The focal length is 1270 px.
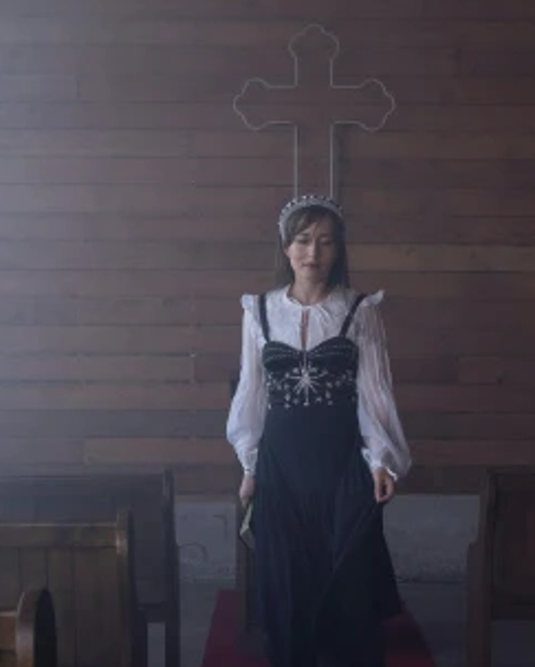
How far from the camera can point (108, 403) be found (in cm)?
696

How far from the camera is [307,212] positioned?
11.7 ft

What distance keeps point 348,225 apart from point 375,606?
3.65 metres

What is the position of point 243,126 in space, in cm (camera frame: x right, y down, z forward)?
(-13, -111, 699)

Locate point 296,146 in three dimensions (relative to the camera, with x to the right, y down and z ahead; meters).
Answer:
(0.16, -1.00, 6.96)

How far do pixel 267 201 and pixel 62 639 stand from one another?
4131mm

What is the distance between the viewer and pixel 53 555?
3.12 meters

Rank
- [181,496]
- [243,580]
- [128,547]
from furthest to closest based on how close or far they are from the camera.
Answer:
[181,496] → [243,580] → [128,547]

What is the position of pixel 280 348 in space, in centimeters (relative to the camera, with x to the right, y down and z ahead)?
(4, 5, 360)

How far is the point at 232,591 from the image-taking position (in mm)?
6449

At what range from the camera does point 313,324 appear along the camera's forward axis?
11.8 ft

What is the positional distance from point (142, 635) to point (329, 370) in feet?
3.04

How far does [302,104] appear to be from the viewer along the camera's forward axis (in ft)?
22.8

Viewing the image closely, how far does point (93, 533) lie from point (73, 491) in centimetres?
102

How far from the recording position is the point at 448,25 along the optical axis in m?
6.97

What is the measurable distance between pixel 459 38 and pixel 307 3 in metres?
0.84

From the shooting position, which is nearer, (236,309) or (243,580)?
(243,580)

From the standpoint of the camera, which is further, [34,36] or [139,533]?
[34,36]

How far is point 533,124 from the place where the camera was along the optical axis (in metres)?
6.95

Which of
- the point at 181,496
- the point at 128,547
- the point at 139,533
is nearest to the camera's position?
the point at 128,547

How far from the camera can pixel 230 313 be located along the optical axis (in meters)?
6.96

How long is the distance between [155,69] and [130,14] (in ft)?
1.03

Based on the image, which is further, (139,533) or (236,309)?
(236,309)
